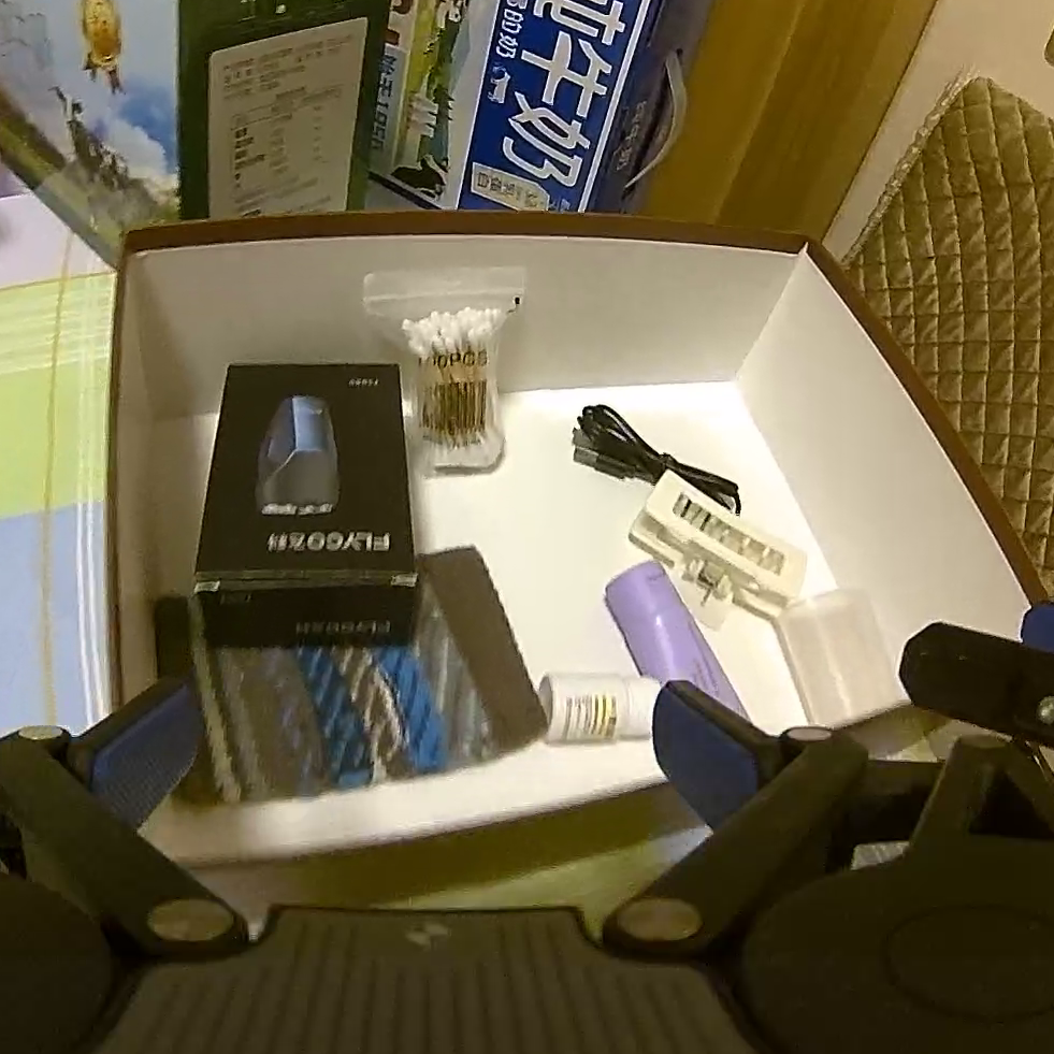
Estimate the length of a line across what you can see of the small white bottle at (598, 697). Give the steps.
Real span: about 2.8 cm
Edge pixels: (597, 743), (599, 673)
Apparent span = sqrt((599 - 597)^2 + (743 - 673)^2) = 70 px
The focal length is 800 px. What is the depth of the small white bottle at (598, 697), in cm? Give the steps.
Depth = focal length * real span / apparent span = 800 * 2.8 / 70 = 32.0 cm
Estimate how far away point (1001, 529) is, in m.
0.280
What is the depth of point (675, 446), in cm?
42.7
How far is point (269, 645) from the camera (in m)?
0.300
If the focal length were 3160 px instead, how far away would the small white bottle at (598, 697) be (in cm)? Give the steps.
Depth = focal length * real span / apparent span = 3160 * 2.8 / 70 = 126.4 cm
